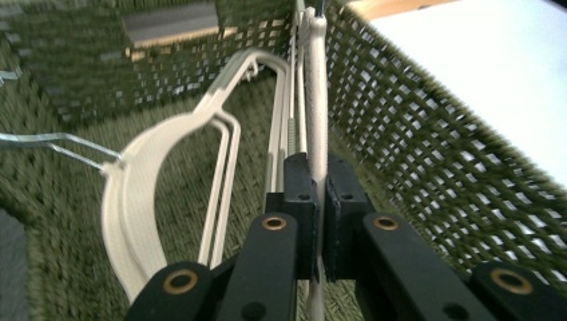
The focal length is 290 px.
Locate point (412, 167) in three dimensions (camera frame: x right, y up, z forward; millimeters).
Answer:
(106, -6, 238)

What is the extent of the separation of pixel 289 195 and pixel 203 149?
0.717 ft

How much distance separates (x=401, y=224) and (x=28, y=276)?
0.177 m

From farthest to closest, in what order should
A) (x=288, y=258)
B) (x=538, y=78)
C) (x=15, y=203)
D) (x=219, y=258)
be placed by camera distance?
(x=538, y=78), (x=219, y=258), (x=15, y=203), (x=288, y=258)

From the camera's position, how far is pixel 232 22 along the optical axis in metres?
0.285

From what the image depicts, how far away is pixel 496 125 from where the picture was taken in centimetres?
35.7

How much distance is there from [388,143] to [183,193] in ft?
0.606

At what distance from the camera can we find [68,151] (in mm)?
242

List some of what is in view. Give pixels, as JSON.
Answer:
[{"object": "cream hanger", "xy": [317, 100]}]

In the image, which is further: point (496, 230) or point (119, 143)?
point (119, 143)

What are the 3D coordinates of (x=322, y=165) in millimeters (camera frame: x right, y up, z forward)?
(12, -1, 92)

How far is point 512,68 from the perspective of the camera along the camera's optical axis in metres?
0.437

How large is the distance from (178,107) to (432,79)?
0.788 feet

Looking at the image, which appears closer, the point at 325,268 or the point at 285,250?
the point at 285,250

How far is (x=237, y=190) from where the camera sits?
0.861 feet

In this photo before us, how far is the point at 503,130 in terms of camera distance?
0.353 metres

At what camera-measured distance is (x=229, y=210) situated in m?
0.252

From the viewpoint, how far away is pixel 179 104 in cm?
30.9
